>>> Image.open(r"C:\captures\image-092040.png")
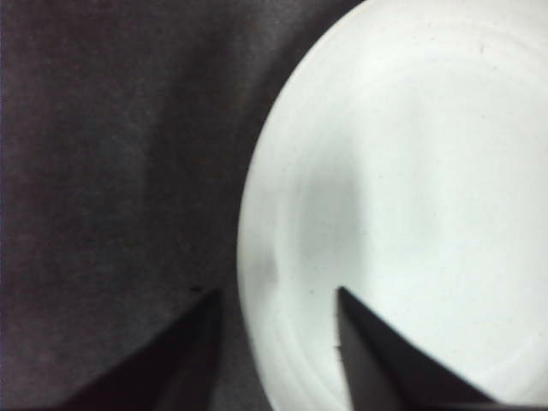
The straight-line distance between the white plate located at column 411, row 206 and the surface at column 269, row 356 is 0.081 m.
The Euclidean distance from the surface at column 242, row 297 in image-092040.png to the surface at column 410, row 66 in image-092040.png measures 0.111 m.
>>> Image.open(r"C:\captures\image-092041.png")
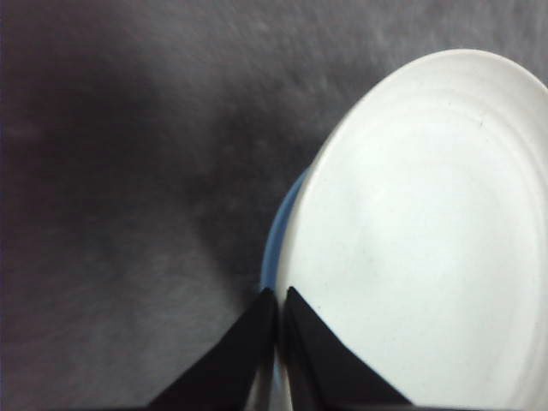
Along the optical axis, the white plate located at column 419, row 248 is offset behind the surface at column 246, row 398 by 0.099 m.
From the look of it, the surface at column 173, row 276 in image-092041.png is 0.214 m from the camera.
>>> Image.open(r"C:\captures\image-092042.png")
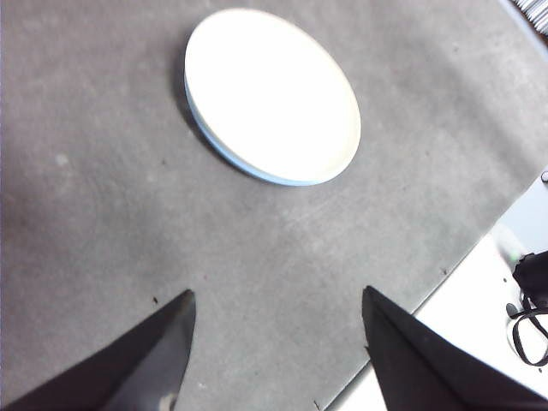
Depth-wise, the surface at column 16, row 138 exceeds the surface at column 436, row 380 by 0.232 m.
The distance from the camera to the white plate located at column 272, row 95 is 0.448 m.
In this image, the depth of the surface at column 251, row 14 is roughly 0.451 m.
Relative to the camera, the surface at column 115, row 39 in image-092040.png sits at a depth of 0.135 m.
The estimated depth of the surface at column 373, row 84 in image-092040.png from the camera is 0.152 m.
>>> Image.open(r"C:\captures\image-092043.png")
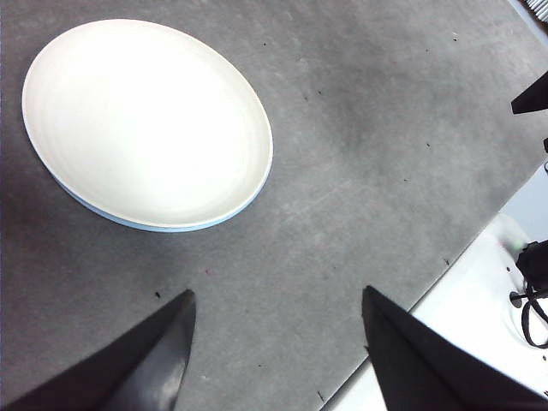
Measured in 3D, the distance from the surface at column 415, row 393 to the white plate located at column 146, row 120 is 0.334 m.
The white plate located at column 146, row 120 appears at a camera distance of 0.358 m.
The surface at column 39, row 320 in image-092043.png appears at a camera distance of 0.269 m.
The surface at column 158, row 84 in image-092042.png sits 0.385 m from the camera.
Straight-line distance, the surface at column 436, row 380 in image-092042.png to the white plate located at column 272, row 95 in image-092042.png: 0.408 m.
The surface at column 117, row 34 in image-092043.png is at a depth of 0.367 m.
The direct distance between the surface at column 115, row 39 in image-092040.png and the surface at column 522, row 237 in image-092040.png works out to 0.186 m.
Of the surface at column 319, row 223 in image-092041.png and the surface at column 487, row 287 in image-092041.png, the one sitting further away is the surface at column 487, row 287 in image-092041.png.
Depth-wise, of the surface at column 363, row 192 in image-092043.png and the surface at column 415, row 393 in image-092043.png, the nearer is the surface at column 415, row 393 in image-092043.png.
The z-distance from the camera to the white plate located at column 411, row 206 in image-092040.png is 0.161 m.
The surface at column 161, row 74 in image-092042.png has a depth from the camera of 0.391 m.
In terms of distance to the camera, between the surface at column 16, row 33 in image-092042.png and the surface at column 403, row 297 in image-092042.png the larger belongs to the surface at column 403, row 297 in image-092042.png.
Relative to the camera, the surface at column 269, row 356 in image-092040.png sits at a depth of 0.135 m.
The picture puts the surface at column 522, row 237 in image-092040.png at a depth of 0.177 m.
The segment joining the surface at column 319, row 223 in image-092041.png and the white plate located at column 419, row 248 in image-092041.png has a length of 0.054 m.
